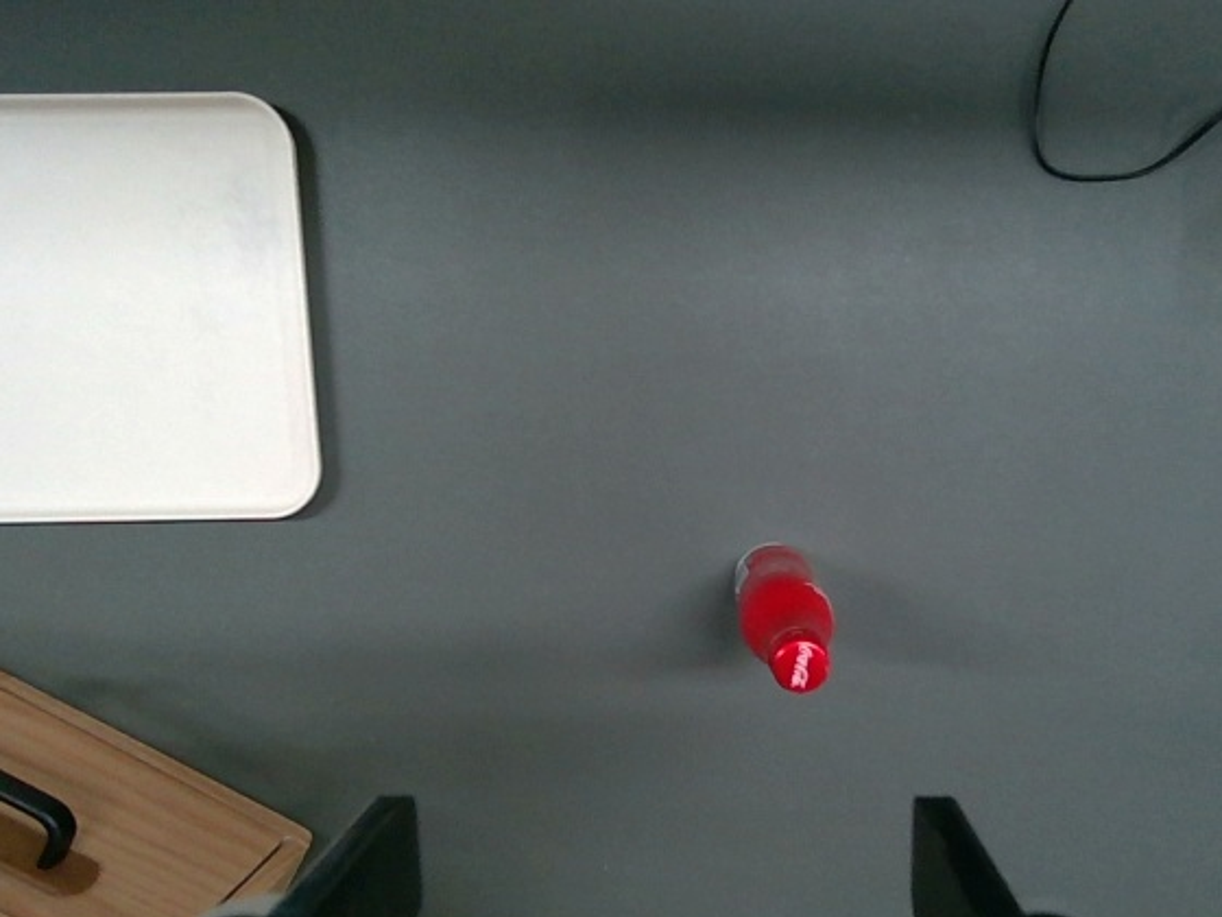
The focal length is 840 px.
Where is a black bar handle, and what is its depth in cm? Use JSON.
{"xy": [60, 824], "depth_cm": 47.6}
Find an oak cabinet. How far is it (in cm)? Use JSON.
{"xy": [132, 841], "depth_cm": 52.0}
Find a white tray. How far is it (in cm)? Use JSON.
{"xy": [142, 304], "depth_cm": 55.0}
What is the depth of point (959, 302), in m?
0.562
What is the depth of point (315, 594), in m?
0.580
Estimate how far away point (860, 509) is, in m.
0.580
